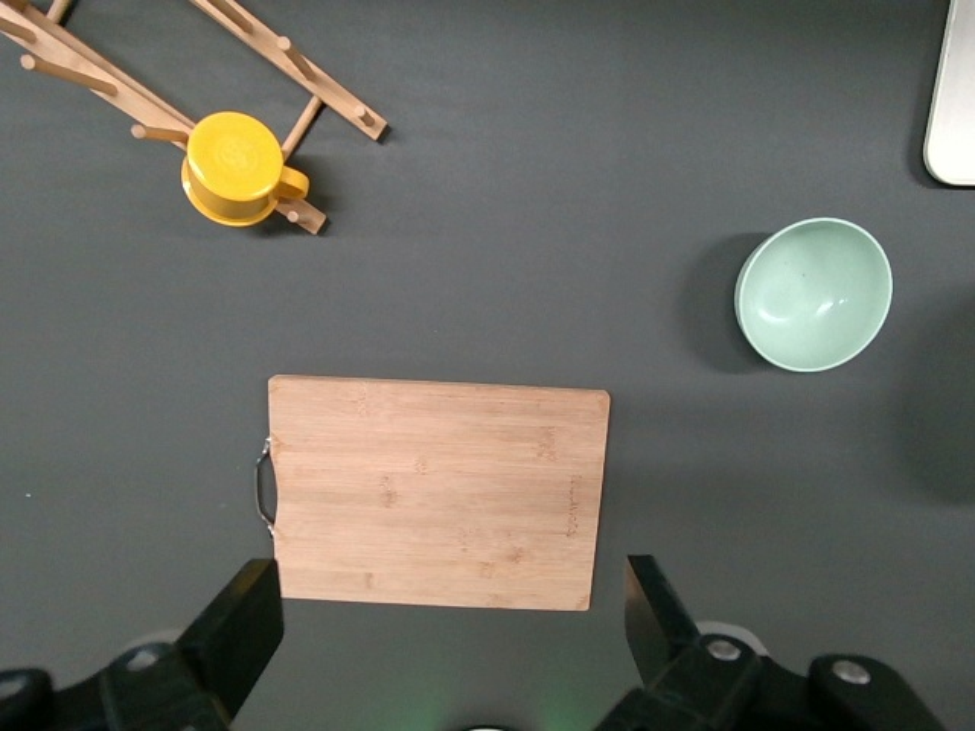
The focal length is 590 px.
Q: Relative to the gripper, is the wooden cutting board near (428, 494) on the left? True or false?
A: true
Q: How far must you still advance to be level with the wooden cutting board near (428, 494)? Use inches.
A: 16.6
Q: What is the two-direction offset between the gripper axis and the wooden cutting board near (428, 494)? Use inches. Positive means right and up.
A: [-2.1, -3.8]
